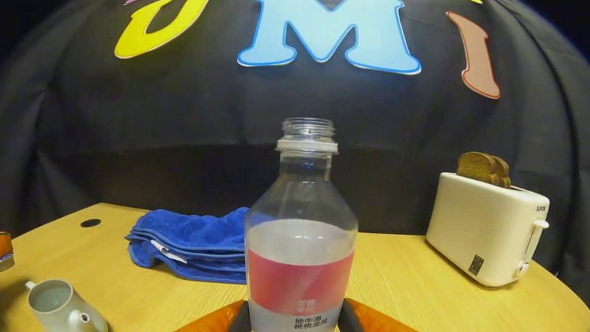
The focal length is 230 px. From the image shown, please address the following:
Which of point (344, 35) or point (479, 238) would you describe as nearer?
point (479, 238)

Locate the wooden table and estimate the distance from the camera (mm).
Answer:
[442, 315], 178 mm

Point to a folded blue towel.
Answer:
(189, 243)

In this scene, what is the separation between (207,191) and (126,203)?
11.29 inches

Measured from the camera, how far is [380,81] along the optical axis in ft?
1.456

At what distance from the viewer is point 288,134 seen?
0.377 feet

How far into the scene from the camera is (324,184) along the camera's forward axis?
0.112 m

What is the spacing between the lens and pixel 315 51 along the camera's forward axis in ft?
1.478

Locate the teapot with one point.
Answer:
(68, 318)

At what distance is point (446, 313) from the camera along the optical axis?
7.04 inches

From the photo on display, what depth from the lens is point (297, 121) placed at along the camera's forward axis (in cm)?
11.3

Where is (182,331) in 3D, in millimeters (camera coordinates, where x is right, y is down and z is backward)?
(-59, 92, -77)

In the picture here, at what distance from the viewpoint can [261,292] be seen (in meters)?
0.097

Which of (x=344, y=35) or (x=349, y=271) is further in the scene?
(x=344, y=35)

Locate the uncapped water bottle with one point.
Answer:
(299,250)

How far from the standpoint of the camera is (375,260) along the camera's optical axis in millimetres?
341

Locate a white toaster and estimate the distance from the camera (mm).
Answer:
[485,229], 247 mm

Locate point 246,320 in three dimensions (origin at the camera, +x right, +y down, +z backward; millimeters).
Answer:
(-30, 104, -107)

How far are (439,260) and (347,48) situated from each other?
1.715ft

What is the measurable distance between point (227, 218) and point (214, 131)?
0.754 feet

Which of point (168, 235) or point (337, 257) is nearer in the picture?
point (337, 257)

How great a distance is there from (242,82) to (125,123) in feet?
1.117
